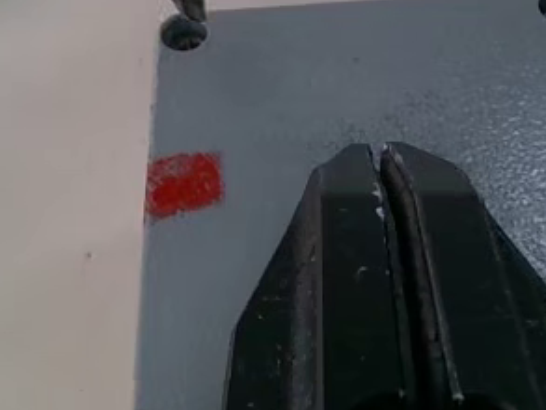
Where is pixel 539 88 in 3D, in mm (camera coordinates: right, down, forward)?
(39, -17, 106)

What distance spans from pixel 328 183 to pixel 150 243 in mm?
25

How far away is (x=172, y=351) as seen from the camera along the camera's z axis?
0.088 metres

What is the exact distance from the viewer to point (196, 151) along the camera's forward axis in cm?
10.2

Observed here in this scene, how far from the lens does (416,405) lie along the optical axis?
0.063m

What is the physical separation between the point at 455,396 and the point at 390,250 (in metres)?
0.020

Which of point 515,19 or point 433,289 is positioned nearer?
point 433,289

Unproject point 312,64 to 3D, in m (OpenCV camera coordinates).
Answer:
(0.006, -0.021, 0.109)

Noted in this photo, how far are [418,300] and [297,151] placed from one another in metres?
0.036

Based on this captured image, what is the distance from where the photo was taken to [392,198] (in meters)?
0.092

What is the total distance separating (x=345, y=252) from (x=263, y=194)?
2.6 cm

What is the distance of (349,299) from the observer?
0.068 m

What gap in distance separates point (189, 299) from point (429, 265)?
0.105 feet

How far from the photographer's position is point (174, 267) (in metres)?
0.094

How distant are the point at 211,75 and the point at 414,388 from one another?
0.196ft

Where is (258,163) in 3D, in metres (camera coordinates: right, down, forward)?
(-0.002, -0.006, 0.101)

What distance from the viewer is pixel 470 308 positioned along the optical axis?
0.067 metres

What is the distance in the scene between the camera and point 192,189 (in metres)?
0.099

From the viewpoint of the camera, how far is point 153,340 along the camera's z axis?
89 millimetres
